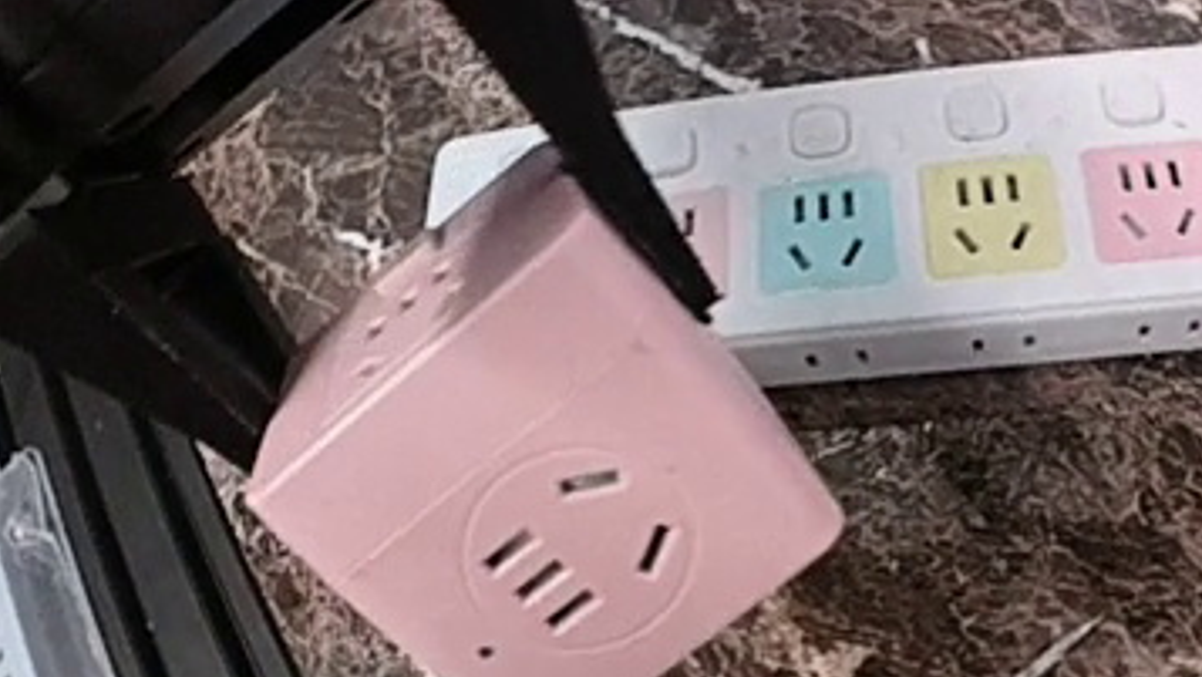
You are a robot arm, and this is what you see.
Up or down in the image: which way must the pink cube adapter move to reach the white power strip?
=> Up.
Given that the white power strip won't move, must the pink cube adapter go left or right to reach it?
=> Right.
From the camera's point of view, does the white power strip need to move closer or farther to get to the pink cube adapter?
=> Closer.
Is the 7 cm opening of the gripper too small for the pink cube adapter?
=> No.
